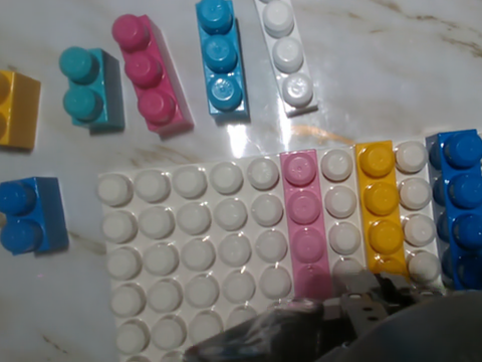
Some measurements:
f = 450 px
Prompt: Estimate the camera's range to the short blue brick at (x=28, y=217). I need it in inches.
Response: 15.1

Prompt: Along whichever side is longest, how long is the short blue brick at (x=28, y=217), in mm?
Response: 63

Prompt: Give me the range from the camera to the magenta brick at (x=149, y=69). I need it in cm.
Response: 36.6

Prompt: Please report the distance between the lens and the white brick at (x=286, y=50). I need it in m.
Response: 0.386

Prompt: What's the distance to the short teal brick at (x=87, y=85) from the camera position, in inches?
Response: 15.1

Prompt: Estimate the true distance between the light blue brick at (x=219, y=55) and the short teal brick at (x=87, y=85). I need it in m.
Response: 0.116

